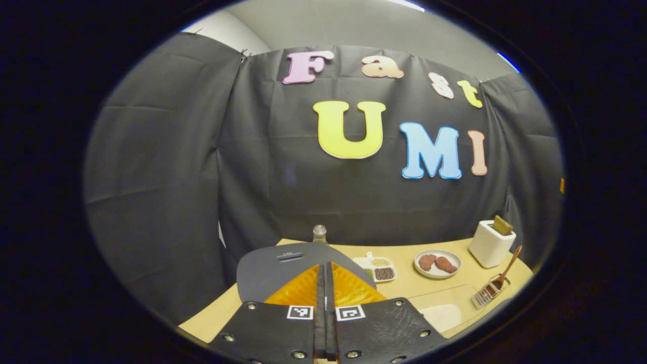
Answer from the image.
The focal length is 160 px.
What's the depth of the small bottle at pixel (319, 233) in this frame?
54.9 centimeters.
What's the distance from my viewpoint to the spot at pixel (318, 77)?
72.0 centimeters.
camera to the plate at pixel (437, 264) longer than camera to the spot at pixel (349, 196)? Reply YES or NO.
NO.
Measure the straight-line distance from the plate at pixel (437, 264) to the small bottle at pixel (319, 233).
49.2 centimeters.
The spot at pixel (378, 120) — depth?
66.9 centimeters.
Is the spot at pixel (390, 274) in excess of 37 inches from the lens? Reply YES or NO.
NO.
